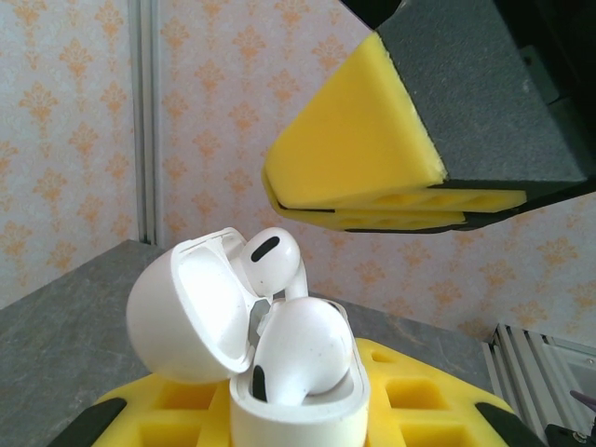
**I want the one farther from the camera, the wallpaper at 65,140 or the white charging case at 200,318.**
the wallpaper

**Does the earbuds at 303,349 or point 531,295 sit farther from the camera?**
point 531,295

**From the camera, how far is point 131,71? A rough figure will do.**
67 centimeters

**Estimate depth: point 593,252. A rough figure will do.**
57 centimeters

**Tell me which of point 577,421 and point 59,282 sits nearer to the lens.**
point 577,421

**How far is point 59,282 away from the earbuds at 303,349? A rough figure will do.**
68 centimeters

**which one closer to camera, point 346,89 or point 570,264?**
point 346,89

